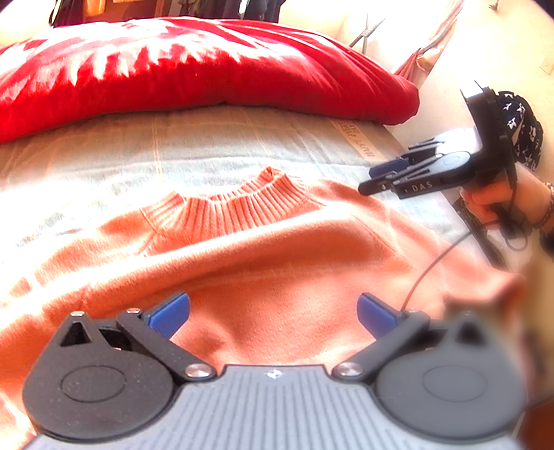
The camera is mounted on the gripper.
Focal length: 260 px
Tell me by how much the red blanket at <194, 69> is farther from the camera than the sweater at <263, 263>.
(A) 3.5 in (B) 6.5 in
A

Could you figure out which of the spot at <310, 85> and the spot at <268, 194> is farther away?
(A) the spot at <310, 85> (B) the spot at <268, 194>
A

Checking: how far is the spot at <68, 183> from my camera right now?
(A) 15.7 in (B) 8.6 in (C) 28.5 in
B

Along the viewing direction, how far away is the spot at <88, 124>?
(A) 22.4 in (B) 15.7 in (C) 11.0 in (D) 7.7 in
C

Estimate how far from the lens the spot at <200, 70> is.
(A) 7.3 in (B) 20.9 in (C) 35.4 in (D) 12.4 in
D

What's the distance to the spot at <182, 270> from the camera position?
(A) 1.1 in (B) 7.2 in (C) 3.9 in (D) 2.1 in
B

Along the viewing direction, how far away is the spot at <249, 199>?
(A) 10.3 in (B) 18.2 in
A

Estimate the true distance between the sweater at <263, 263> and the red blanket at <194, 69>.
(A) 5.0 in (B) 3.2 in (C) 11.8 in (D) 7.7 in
C

